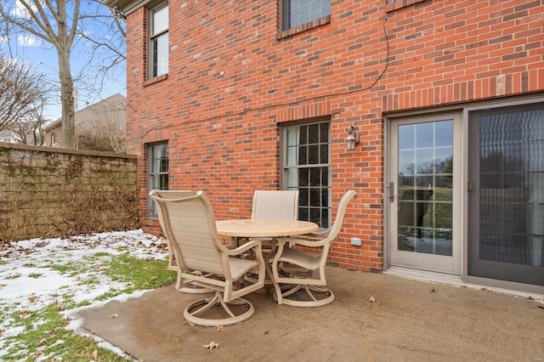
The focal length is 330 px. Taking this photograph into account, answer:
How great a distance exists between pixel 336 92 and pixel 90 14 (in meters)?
11.0

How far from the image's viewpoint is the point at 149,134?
294 inches

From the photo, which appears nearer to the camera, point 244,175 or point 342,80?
point 342,80

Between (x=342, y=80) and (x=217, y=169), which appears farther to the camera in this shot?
(x=217, y=169)

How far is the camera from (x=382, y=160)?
419 cm

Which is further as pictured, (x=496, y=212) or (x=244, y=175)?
(x=244, y=175)

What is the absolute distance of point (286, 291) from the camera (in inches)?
139

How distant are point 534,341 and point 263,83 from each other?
177 inches

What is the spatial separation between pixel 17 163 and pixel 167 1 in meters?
4.60

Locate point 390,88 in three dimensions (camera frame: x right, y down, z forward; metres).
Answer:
(1.47, -1.14, 4.10)

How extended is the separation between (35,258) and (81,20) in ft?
32.1

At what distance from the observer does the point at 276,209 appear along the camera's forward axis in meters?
4.41

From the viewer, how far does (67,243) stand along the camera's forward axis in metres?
6.32

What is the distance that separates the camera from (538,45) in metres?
3.22

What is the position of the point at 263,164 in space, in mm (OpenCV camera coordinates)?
(-144, -268, 5336)

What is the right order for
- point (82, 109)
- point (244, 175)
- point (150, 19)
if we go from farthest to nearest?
1. point (82, 109)
2. point (150, 19)
3. point (244, 175)

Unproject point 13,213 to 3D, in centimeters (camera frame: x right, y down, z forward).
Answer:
(-486, 61, 620)

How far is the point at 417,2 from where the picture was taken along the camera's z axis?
3.92m

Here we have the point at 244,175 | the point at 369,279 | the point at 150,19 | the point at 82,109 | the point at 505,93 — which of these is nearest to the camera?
the point at 505,93

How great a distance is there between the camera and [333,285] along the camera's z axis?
12.2 feet

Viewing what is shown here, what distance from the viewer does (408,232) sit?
418 centimetres

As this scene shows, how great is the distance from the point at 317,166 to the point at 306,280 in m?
2.18

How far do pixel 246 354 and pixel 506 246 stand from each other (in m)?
2.93
